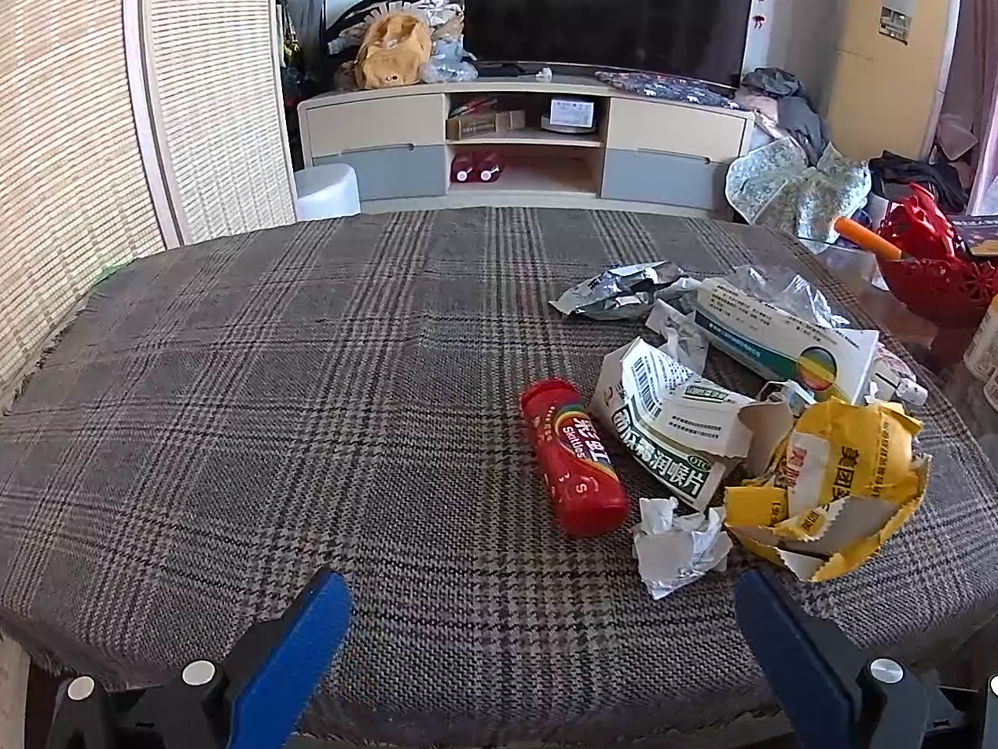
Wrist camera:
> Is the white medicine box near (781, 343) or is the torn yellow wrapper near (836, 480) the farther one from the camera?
the white medicine box
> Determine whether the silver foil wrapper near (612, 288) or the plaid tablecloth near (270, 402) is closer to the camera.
the plaid tablecloth
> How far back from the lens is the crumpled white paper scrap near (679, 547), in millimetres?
196 millimetres
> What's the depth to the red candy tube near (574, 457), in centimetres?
24.0 centimetres
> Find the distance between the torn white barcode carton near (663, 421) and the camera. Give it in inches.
10.6 inches
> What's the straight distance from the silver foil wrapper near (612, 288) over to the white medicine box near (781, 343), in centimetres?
13.5 centimetres
